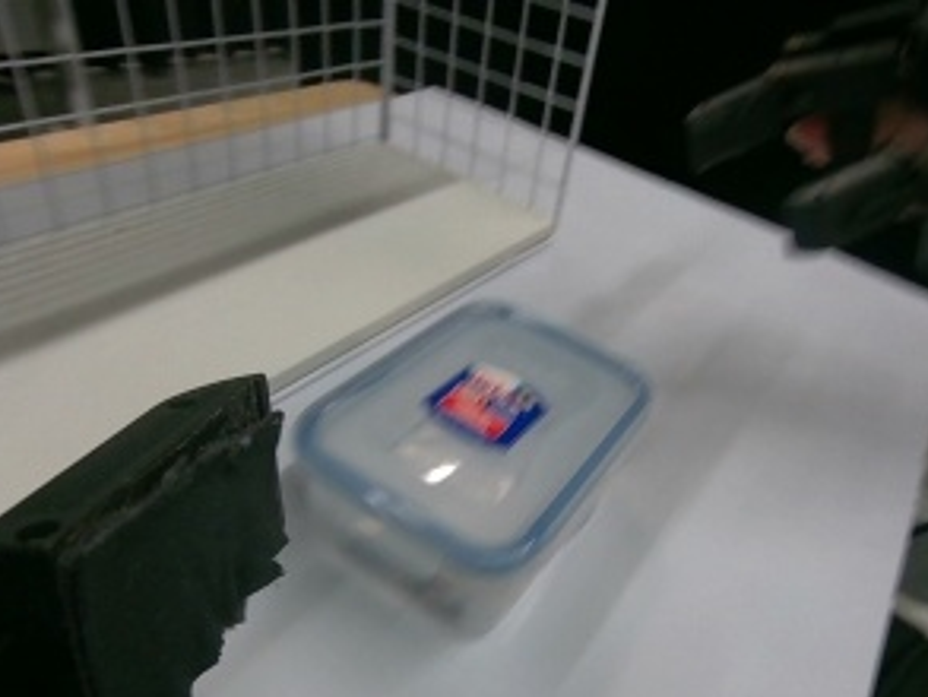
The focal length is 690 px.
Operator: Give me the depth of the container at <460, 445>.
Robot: 9.1 in.
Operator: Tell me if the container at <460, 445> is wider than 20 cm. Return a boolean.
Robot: False
